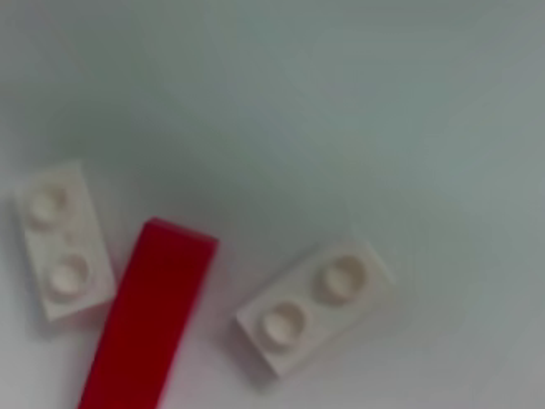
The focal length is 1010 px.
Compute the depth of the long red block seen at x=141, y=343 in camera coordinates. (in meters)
approximately 0.203 m

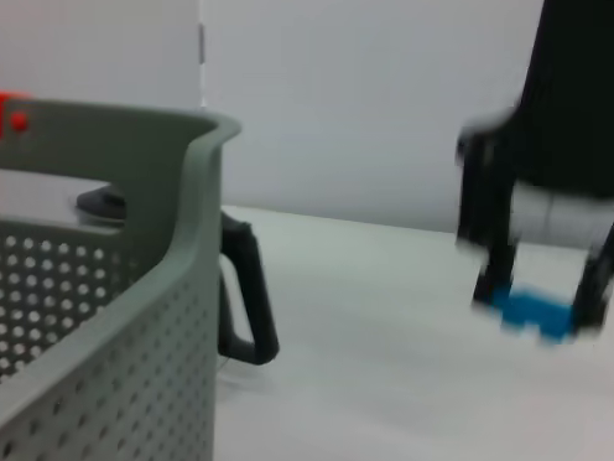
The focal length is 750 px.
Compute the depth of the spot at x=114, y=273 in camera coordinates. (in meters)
approximately 0.372 m

